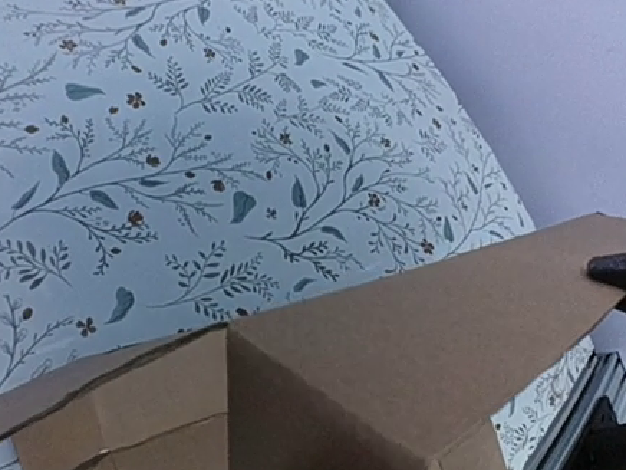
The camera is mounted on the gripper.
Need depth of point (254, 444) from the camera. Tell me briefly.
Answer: Along the camera's viewing axis, point (254, 444) is 10.1cm out.
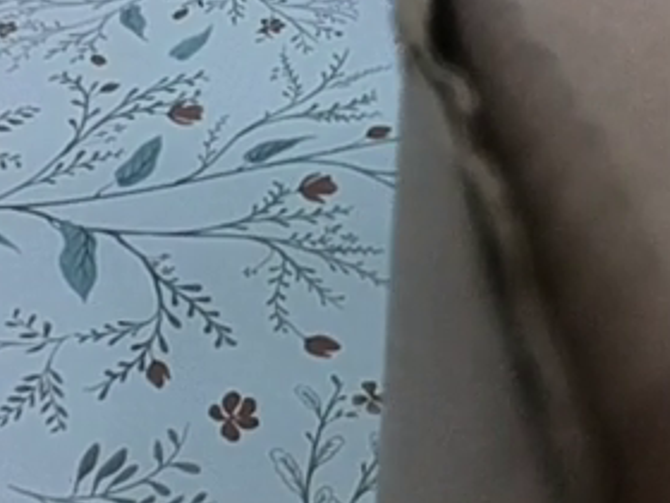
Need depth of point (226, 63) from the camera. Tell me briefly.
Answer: Along the camera's viewing axis, point (226, 63) is 37.9cm out.
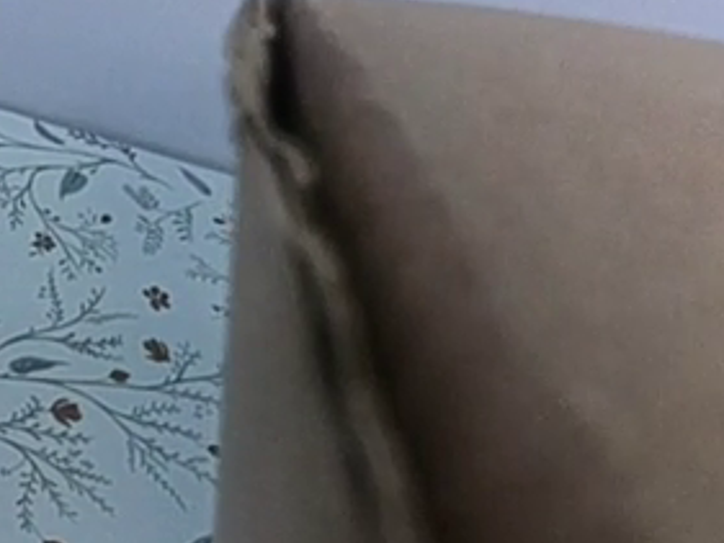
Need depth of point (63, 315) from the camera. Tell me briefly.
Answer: Along the camera's viewing axis, point (63, 315) is 43.3cm out.
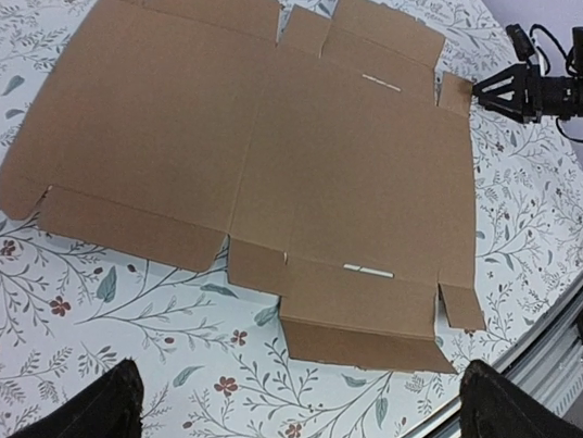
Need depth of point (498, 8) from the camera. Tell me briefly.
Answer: Along the camera's viewing axis, point (498, 8) is 68.8cm out.
